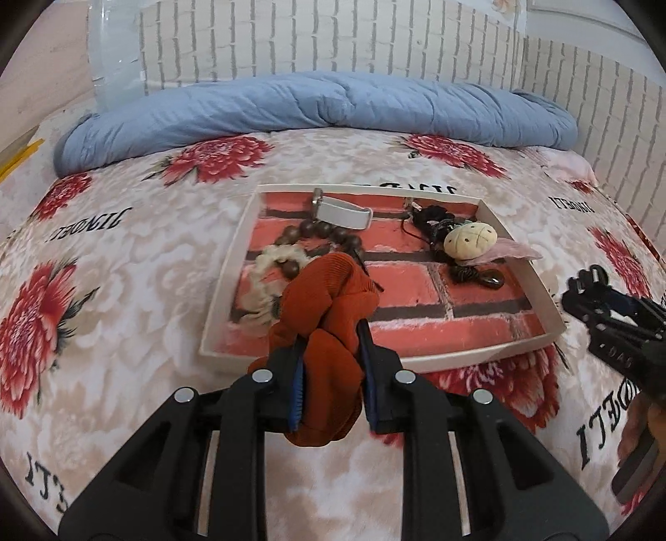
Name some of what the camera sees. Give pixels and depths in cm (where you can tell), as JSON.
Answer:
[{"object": "blue duvet", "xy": [333, 104], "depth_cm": 57.6}, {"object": "brick-papered wall", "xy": [333, 37]}, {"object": "scrunchie", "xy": [328, 333], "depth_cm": 9.5}, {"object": "floral blanket", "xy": [124, 291], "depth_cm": 22.1}, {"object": "tray", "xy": [224, 300], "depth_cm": 20.5}]

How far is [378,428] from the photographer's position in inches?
2.45

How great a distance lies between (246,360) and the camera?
15.3cm

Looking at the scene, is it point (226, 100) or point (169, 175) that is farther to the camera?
point (226, 100)

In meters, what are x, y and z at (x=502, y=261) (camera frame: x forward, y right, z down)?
(0.286, 0.223, -0.004)

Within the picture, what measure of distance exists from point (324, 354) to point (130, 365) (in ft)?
0.663

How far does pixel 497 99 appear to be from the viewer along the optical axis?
626mm

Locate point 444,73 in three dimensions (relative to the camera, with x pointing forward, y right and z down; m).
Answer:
(0.862, 0.519, -0.889)

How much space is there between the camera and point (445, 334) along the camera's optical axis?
0.212 metres

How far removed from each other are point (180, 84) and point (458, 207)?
1128 mm

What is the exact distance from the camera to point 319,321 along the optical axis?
9.9 centimetres

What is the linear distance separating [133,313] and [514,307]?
41.0 cm

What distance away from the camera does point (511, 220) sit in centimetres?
36.3

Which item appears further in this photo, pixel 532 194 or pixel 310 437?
pixel 532 194

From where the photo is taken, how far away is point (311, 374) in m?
0.085

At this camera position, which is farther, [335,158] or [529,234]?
[335,158]

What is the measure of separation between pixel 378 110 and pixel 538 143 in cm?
62.7

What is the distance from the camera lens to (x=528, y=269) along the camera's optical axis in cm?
24.3
